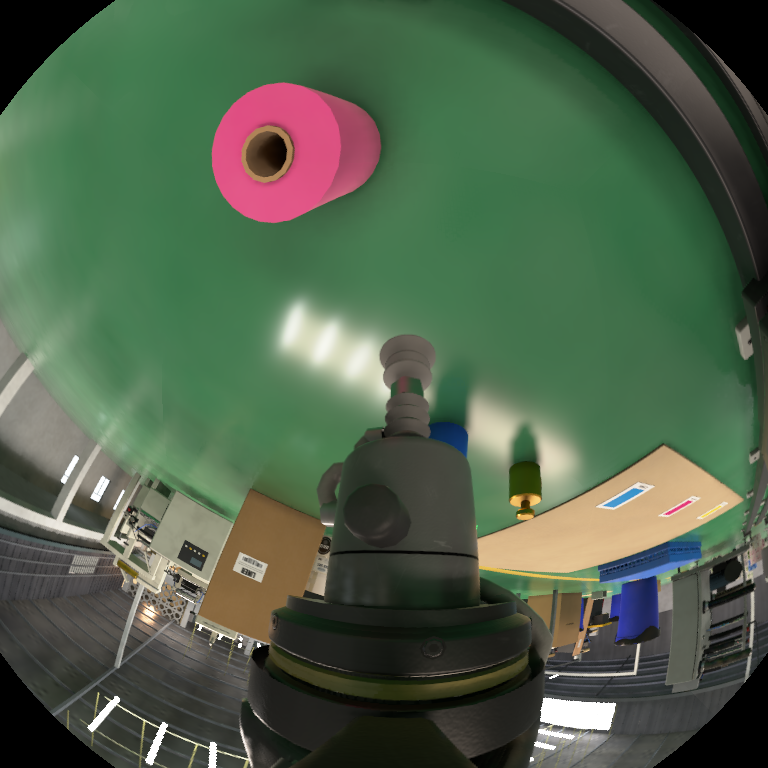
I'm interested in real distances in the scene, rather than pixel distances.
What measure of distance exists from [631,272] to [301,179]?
0.246 m

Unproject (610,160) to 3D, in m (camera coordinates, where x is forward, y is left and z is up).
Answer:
(0.104, -0.155, 0.153)

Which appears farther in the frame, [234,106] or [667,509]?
[667,509]

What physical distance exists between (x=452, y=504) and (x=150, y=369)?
65.1 centimetres

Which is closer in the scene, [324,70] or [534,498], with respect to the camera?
[324,70]

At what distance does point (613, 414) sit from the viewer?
0.263 metres

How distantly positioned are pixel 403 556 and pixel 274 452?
56.3 centimetres

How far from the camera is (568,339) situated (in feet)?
0.716

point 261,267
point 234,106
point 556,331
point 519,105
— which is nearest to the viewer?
point 234,106

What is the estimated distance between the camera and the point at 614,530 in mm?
525

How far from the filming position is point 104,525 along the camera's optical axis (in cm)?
695.7

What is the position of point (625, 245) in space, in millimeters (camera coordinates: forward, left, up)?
(142, -186, 107)

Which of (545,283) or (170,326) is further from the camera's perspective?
(170,326)

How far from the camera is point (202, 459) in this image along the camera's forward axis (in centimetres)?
80.8

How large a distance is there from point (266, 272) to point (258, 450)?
17.54 inches

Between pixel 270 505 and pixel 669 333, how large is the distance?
1.068m

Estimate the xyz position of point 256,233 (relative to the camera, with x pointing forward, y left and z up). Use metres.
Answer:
(0.214, 0.116, 0.137)

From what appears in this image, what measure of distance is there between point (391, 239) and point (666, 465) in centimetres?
54.7

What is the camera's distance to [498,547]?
2.406ft

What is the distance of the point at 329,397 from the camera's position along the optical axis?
36.2 centimetres

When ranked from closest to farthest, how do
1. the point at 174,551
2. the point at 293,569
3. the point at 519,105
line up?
the point at 519,105, the point at 293,569, the point at 174,551

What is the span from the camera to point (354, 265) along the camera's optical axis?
22.2 centimetres

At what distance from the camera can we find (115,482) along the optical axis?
9.066 meters
